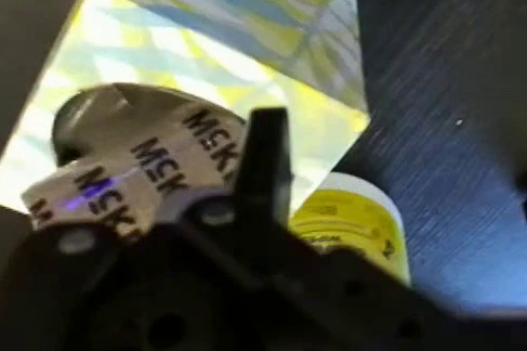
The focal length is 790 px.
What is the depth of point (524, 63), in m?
0.411
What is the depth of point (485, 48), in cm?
40.6
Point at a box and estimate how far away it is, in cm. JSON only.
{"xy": [218, 15], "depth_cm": 27.1}
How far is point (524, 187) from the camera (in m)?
0.456
